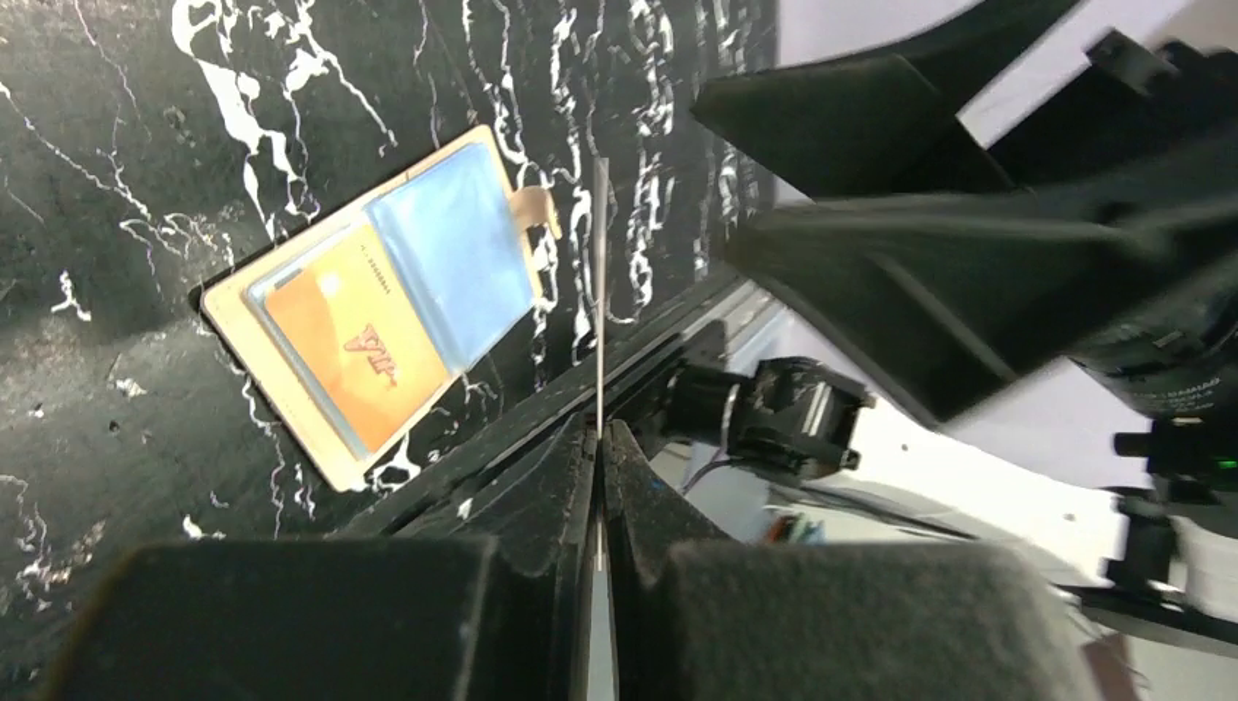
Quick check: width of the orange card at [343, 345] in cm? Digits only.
5.3
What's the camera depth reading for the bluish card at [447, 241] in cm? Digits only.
29.9
